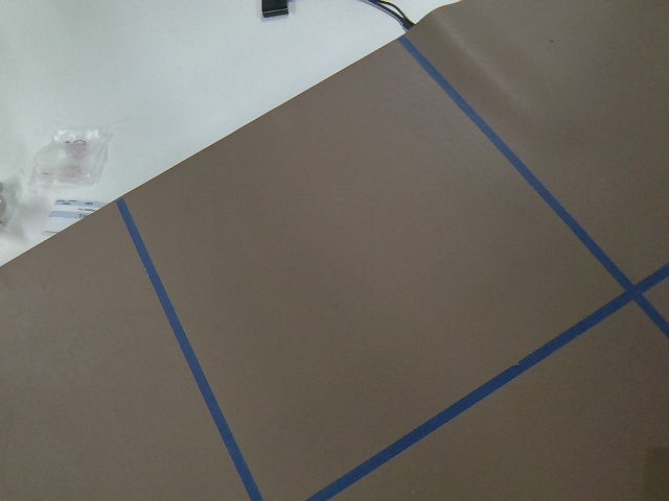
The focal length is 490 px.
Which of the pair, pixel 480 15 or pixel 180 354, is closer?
pixel 180 354

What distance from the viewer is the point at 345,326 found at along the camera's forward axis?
49.2cm

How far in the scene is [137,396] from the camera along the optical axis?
0.50m

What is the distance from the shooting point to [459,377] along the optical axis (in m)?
0.46

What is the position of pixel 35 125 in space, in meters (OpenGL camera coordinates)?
(-0.460, 0.195, -0.743)

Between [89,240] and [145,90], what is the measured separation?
0.29 meters

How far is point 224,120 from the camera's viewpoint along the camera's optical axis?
699mm

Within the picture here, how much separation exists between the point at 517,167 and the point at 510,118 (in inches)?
2.52

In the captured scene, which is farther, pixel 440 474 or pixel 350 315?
pixel 350 315

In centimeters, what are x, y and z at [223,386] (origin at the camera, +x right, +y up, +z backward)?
(-11.2, -13.5, -48.7)

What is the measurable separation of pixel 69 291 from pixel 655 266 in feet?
2.03

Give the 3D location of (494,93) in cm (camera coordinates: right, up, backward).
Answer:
(18.7, 18.6, -56.5)

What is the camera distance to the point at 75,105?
2.447 feet

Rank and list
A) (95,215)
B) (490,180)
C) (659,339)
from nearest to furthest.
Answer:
(659,339)
(490,180)
(95,215)

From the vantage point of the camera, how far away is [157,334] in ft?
1.70

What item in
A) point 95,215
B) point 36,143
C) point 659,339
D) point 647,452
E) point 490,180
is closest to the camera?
point 647,452

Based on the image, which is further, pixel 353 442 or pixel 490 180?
pixel 490 180

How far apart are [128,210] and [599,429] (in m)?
0.54

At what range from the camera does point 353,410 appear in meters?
0.46

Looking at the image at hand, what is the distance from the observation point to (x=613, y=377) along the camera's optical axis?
0.44m

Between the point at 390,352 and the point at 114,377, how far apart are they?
0.29 metres

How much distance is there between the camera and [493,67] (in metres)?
0.58

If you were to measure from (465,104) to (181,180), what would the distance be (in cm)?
34.7
